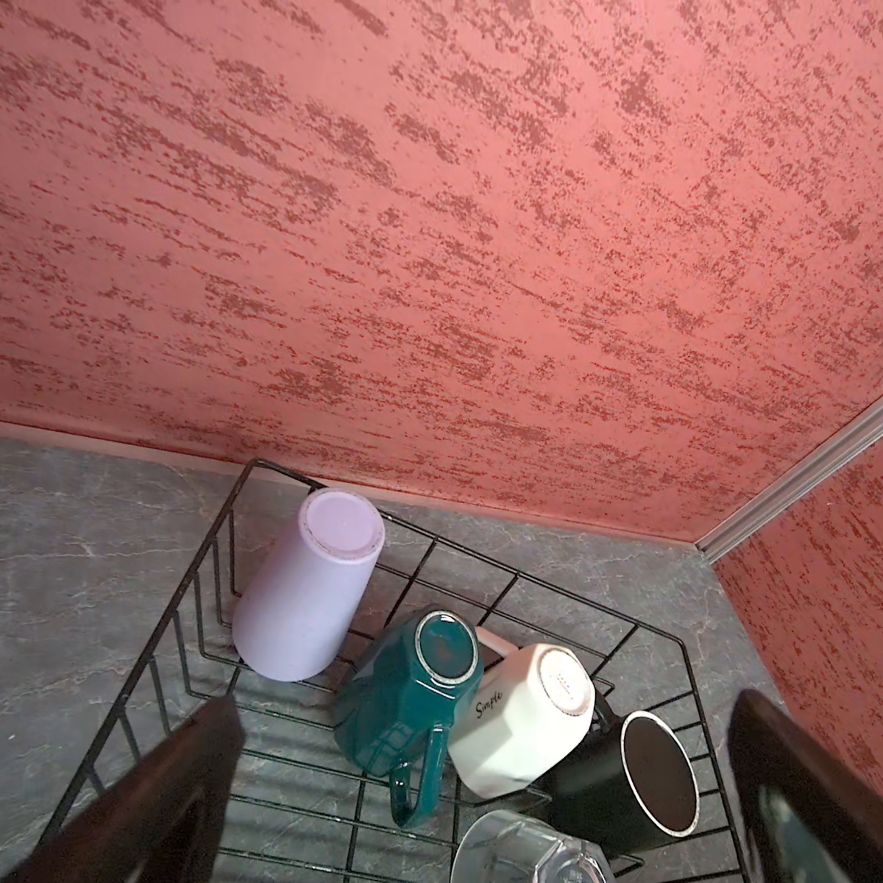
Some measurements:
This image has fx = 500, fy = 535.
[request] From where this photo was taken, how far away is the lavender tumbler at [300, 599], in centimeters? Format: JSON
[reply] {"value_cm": 32.9}
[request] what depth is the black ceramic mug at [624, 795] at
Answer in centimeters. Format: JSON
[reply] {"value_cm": 36.0}
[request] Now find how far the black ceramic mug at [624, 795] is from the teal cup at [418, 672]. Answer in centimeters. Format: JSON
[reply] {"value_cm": 18.3}
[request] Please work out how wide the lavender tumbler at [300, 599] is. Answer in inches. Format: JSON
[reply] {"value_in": 2.7}
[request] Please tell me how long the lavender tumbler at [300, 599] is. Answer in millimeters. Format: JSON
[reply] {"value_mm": 143}
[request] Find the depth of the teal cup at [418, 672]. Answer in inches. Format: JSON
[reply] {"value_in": 12.4}
